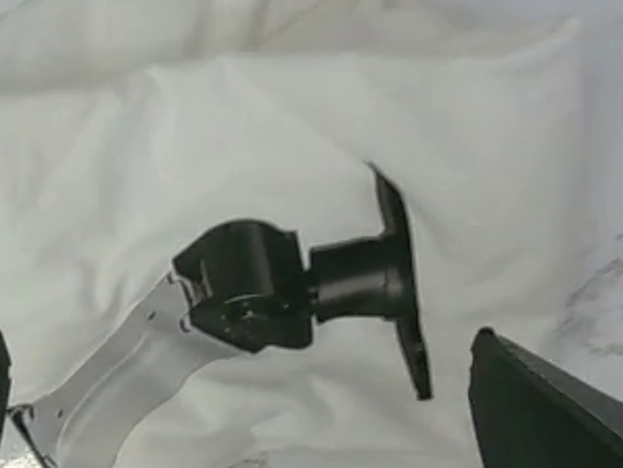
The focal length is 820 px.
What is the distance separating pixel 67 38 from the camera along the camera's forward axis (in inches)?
13.43

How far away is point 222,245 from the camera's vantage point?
0.329m

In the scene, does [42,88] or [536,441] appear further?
[42,88]

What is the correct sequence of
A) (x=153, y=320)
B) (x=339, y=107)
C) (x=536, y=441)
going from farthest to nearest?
(x=153, y=320) > (x=339, y=107) > (x=536, y=441)

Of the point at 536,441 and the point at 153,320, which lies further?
the point at 153,320

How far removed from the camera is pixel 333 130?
315mm

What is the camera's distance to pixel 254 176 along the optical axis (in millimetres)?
333

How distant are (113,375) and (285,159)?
11.2 centimetres

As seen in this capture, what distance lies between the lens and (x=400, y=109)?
0.297 m

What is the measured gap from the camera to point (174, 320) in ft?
1.082

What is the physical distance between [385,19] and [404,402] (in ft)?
0.546

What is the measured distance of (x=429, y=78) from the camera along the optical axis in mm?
286

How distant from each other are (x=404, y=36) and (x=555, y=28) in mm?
98

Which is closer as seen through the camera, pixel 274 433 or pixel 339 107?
pixel 339 107

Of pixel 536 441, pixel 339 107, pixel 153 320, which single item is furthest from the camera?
pixel 153 320

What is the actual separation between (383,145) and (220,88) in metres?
0.069

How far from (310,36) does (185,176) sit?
0.086 m

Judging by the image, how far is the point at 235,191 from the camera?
334 mm

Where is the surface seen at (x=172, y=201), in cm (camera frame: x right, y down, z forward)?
(-5.7, -1.3, 33.2)

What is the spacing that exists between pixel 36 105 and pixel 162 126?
49 mm

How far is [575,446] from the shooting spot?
4.15 inches

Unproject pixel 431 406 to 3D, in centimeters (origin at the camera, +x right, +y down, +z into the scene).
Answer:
(5.0, 7.3, 35.1)

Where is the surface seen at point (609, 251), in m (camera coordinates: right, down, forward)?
(0.136, 0.008, 0.387)
